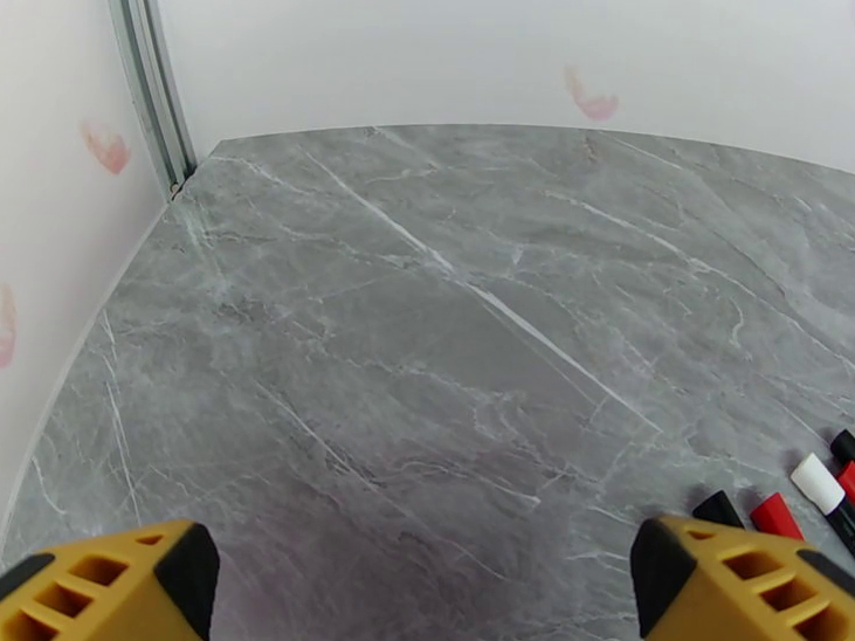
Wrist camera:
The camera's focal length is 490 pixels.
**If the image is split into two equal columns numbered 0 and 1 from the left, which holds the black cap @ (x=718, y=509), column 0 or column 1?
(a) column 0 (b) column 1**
b

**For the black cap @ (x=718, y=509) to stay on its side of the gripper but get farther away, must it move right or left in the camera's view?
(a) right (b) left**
a

